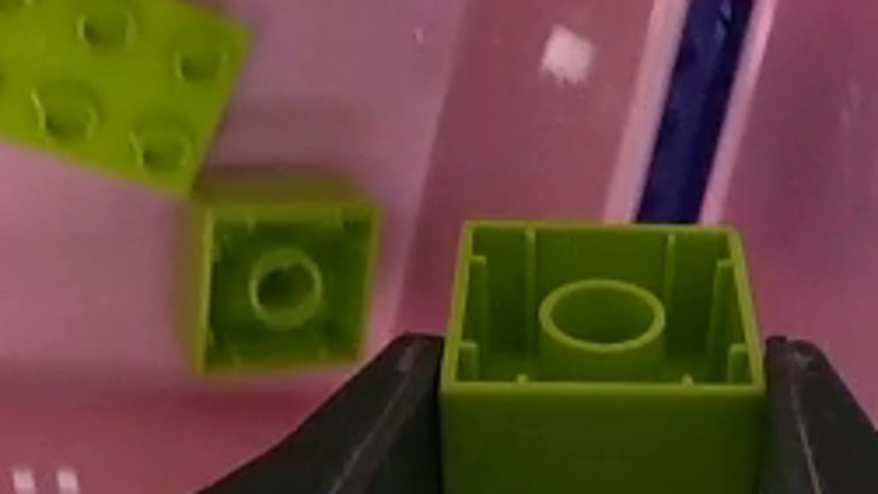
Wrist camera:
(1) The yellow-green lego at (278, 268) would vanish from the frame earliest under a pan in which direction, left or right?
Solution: right
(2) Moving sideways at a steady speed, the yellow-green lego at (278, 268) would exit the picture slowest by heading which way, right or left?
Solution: right
